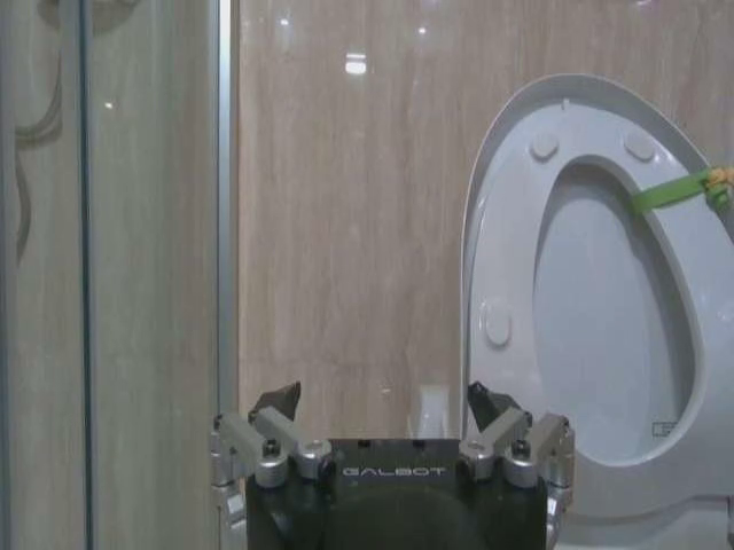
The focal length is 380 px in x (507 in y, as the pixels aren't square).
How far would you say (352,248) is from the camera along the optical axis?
75.1cm

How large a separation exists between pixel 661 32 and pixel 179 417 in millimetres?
1101

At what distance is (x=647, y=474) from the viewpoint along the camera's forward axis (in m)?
0.396

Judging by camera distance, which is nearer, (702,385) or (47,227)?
(702,385)

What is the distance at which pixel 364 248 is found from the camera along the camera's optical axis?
0.752 meters

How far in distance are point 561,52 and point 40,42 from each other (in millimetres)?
1022

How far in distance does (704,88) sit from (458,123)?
496mm

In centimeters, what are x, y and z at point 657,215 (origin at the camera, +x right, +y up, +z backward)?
(37.8, 6.5, -47.9)

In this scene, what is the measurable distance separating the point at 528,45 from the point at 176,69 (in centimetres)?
70.6

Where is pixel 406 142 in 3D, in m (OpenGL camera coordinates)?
(0.078, 0.214, -0.759)

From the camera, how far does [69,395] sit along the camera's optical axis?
0.717 meters

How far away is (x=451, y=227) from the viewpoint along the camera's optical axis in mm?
755

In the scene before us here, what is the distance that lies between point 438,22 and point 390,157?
23.5cm

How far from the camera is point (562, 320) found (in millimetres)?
502

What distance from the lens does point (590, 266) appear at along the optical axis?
506 mm

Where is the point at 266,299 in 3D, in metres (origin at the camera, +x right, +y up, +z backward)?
(-0.202, -0.026, -0.739)

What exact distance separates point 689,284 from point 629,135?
0.167 meters

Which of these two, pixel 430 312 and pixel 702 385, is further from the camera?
pixel 430 312

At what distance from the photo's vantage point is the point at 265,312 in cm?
73.8

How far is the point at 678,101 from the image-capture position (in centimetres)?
74.0

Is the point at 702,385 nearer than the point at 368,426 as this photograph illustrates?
Yes
